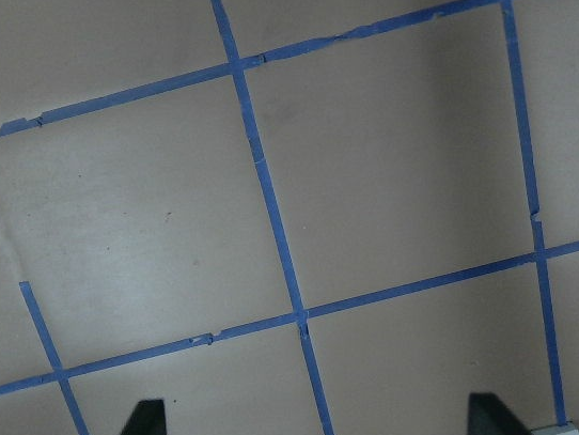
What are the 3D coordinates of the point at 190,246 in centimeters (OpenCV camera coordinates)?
(-9.3, 2.7, 46.5)

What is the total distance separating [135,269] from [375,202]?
235 mm

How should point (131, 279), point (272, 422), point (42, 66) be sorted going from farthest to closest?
point (272, 422) > point (131, 279) > point (42, 66)

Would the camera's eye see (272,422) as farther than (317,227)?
Yes

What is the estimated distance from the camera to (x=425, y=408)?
1.688 ft

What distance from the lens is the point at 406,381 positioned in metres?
0.506

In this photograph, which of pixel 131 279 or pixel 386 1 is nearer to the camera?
pixel 386 1

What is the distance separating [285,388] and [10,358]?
27.6cm

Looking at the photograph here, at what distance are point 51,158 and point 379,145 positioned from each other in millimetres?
295

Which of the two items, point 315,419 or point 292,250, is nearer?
point 292,250

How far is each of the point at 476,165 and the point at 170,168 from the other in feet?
0.917

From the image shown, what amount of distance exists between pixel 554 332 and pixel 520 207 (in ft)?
0.451

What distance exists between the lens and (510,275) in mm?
486

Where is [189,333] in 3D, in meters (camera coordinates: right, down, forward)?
(-0.098, 0.115, 0.484)

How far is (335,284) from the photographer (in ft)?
1.575

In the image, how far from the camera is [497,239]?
0.478 metres

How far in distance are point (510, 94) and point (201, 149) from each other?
0.279 m

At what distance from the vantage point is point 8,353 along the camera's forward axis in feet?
1.574

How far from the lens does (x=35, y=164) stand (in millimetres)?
442

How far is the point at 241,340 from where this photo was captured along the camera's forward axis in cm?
48.8

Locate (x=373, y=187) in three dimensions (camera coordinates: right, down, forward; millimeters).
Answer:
(77, -28, 461)

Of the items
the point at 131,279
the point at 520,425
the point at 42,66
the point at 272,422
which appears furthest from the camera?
the point at 272,422

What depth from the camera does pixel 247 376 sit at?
0.497 meters
